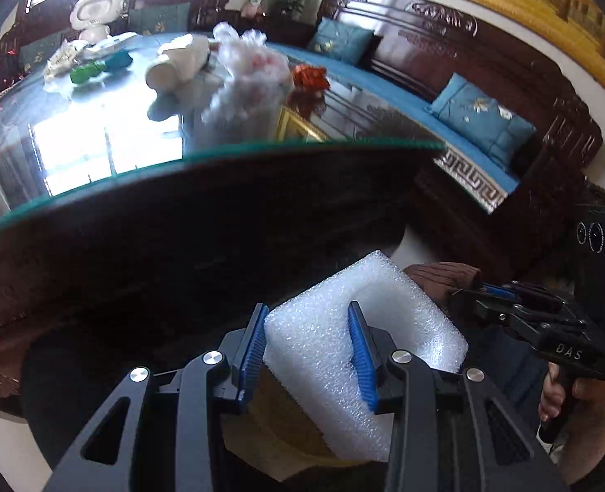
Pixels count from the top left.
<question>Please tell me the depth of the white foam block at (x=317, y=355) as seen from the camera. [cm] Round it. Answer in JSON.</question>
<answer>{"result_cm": 8}</answer>
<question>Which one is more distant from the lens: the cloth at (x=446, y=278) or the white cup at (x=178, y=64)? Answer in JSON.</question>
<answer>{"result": "white cup"}</answer>
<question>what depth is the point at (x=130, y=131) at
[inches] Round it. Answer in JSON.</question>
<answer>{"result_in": 6}</answer>
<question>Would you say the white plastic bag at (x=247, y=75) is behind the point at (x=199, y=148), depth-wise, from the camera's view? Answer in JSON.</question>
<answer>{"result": true}</answer>
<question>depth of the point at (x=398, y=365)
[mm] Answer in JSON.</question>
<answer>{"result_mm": 66}</answer>
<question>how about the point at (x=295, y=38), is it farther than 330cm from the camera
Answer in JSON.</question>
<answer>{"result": false}</answer>
